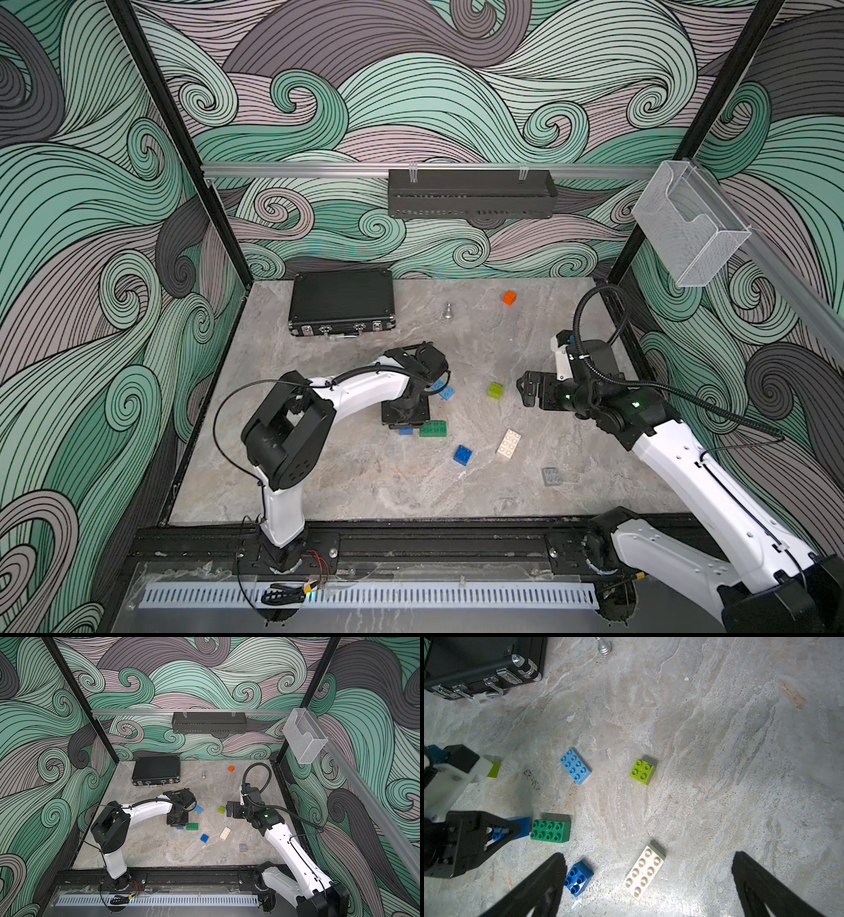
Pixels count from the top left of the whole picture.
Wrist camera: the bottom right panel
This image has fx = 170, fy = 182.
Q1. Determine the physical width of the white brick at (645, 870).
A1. Something like 3.4cm.

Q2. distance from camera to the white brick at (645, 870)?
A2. Looks like 25.8cm.

